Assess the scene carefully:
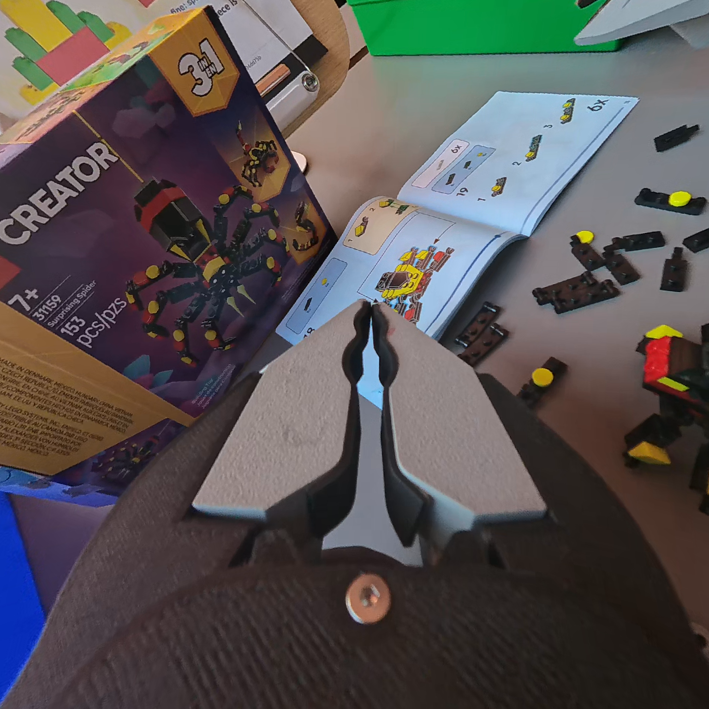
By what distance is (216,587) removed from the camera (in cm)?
5.3

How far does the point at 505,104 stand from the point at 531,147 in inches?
2.64

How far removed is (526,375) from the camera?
168 millimetres

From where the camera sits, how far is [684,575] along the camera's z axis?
117 millimetres

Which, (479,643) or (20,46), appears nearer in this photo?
(479,643)

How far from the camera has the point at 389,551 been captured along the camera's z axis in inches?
6.10

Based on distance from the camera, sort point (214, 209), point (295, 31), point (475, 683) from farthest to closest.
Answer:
point (295, 31)
point (214, 209)
point (475, 683)

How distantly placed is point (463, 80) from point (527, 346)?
278 mm

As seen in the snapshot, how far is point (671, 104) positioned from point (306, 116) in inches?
9.41

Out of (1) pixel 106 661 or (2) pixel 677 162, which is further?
(2) pixel 677 162

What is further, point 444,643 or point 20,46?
point 20,46

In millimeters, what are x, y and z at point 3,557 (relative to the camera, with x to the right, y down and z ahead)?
(-185, 107, 212)

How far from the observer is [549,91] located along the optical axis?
26.4cm

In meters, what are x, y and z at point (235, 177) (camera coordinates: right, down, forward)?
(-0.060, -0.090, 0.188)

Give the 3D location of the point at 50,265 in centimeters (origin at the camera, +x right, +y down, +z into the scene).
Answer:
(-11.5, -3.5, 14.6)

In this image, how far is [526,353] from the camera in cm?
17.3

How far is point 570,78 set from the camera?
262 millimetres

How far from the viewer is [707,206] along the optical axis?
17.3 cm

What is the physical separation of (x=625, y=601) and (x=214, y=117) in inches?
8.42

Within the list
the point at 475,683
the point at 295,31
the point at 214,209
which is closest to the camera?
the point at 475,683

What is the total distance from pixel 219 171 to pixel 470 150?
7.08 inches

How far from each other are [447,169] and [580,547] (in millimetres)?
258

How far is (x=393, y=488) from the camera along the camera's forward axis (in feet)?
0.247
